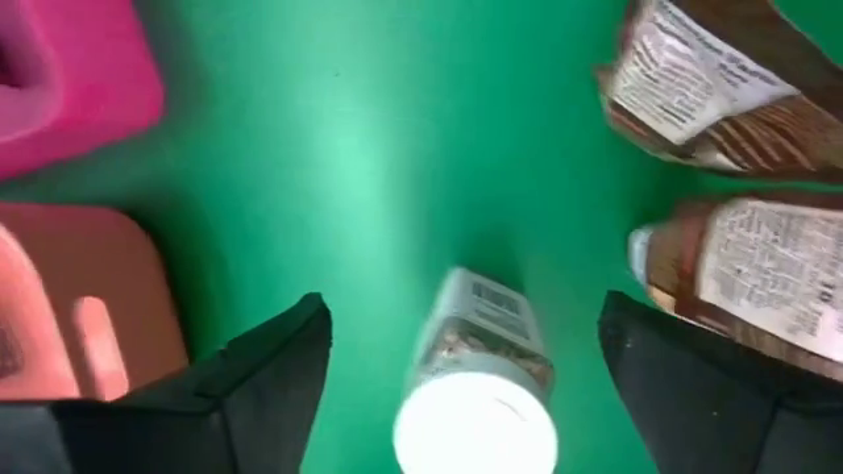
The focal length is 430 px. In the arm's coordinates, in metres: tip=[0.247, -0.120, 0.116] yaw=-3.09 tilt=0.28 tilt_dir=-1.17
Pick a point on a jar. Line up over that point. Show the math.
Jar: at (476, 382)
Spot straight below the gripper: (467, 259)
Error right in the picture ≈ 0.003 m
Error up in the picture ≈ -0.020 m
Picture right, in the arm's axes = (cos(yaw), sin(yaw)) = (cos(-3.09), sin(-3.09)) = (-0.999, -0.052)
Picture up, in the arm's axes = (-sin(yaw), cos(yaw)) = (0.052, -0.999)
Move = error right * picture right + error up * picture up = 0.003 * (-0.999, -0.052) + (-0.020) * (0.052, -0.999) = (-0.004, 0.020) m
Target = tip + move = (0.247, -0.120) + (-0.004, 0.020) = (0.243, -0.100) m
Distance to move = sqrt((-0.004)^2 + 0.020^2) = 0.02040 m
Already lined up (within 0.02 m)? 0.02040 >= 0.02, so no
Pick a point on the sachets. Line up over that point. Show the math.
Sachets: at (738, 275)
Spot straight below the gripper: (467, 259)
Error right in the picture ≈ 0.095 m
Error up in the picture ≈ 0.003 m
Picture right, in the arm's axes = (cos(yaw), sin(yaw)) = (cos(-3.09), sin(-3.09)) = (-0.999, -0.052)
Picture up, in the arm's axes = (-sin(yaw), cos(yaw)) = (0.052, -0.999)
Move = error right * picture right + error up * picture up = 0.095 * (-0.999, -0.052) + 0.003 * (0.052, -0.999) = (-0.095, -0.008) m
Target = tip + move = (0.247, -0.120) + (-0.095, -0.008) = (0.152, -0.128) m
Distance to move = sqrt((-0.095)^2 + (-0.008)^2) = 0.095 m
Already lined up (within 0.02 m)? 0.095 >= 0.02, so no
